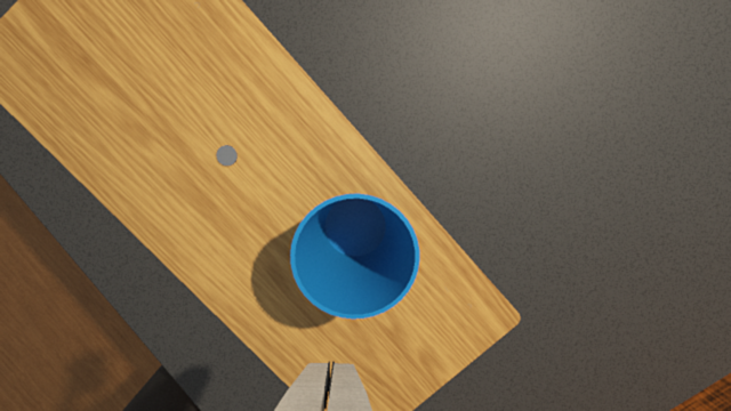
The camera is separated from pixel (165, 105) by 36.8 cm.
The camera depth at the cup at (354, 256) is 38.9 cm.
The coin at (226, 155) and the cup at (354, 256) are 14.4 cm apart.
